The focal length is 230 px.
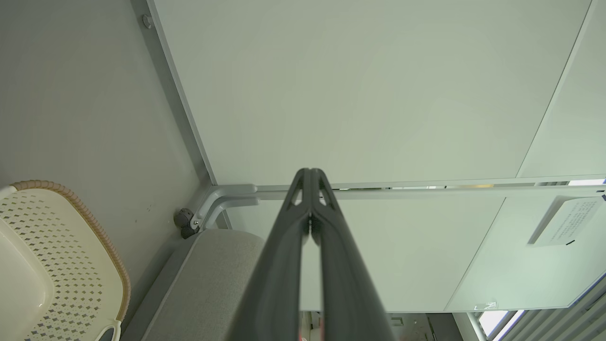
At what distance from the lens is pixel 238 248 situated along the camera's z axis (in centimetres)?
74.3

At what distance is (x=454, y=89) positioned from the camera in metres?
0.720

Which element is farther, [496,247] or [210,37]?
[496,247]

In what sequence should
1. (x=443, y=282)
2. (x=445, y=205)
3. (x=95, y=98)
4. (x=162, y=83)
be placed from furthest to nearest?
1. (x=443, y=282)
2. (x=445, y=205)
3. (x=162, y=83)
4. (x=95, y=98)

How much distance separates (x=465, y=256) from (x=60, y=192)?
58.13 inches

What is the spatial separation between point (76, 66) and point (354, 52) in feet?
2.319

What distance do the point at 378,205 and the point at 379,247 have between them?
26.7 cm

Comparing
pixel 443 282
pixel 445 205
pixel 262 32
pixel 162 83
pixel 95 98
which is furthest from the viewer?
pixel 443 282

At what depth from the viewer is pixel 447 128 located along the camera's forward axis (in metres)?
0.796

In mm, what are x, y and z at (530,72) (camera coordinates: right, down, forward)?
(706, -336, 679)

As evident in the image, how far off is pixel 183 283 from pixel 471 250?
1.259 meters

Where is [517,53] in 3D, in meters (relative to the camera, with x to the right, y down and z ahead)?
(0.638, -0.380, 0.652)

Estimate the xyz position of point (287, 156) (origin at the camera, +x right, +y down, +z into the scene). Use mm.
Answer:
(-60, -92, 878)

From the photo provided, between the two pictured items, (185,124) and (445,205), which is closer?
(185,124)

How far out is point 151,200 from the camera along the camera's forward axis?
72.6 centimetres

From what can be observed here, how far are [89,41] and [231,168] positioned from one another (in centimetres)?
53.8

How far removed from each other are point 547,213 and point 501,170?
0.348 m

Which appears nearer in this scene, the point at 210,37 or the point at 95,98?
the point at 95,98

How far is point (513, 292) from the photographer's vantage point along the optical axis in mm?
1262

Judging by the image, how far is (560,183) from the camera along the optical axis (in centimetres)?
89.2

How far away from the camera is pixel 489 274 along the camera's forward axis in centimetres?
120.4

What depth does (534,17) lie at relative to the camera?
1.963 ft

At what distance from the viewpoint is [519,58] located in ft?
2.162
